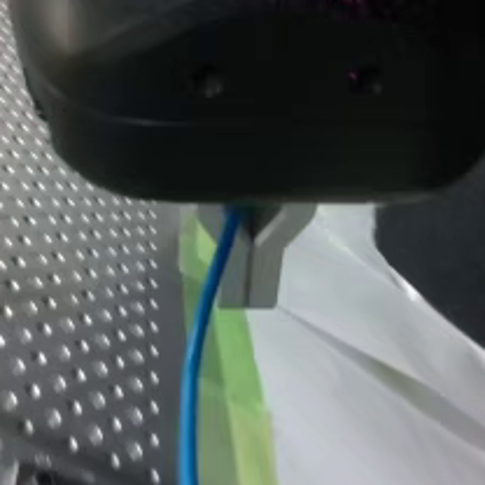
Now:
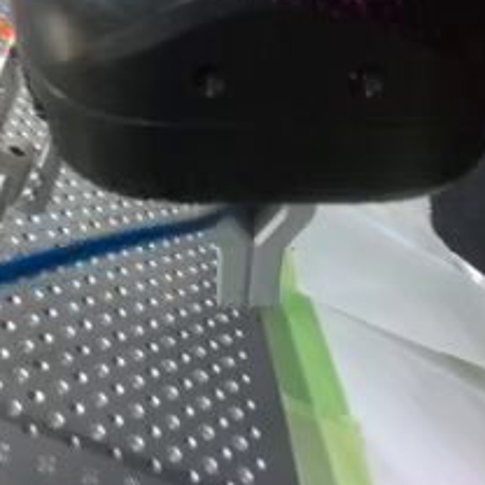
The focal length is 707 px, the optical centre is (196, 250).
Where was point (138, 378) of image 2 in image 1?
[26, 333]
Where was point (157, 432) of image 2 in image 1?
[37, 392]
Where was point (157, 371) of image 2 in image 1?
[50, 329]
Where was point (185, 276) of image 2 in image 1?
[103, 238]
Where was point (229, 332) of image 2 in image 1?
[143, 301]
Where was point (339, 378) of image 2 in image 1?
[257, 366]
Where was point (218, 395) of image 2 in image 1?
[118, 363]
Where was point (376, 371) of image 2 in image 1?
[298, 366]
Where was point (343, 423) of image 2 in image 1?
[255, 410]
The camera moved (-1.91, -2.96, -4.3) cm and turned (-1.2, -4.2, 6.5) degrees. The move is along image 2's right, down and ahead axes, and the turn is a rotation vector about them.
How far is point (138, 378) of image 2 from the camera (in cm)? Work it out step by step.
In image 1: (26, 333)
Lens distortion: small
Without the rotation = (26, 333) rotated by (1.2, 4.2, -6.5) degrees = (90, 332)
Disparity in x = 90 - 138 = -48 px
Pixels from centre = 90 - 196 = -106 px
Depth = (focal length * move right - pixels from centre * move ahead) / disparity = (707 * (-1.91) - (-106) * (-4.3)) / (-48) = (-1350.37 - 455.8) / (-48) = -1806.17 / (-48) = 37.6 cm
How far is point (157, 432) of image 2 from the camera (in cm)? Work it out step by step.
In image 1: (37, 392)
Lens distortion: small
Without the rotation = (37, 392) rotated by (1.2, 4.2, -6.5) degrees = (107, 389)
Disparity in x = 107 - 157 = -50 px
Pixels from centre = 107 - 196 = -89 px
Depth = (focal length * move right - pixels from centre * move ahead) / disparity = (707 * (-1.91) - (-89) * (-4.3)) / (-50) = (-1350.37 - 382.7) / (-50) = -1733.07 / (-50) = 34.7 cm
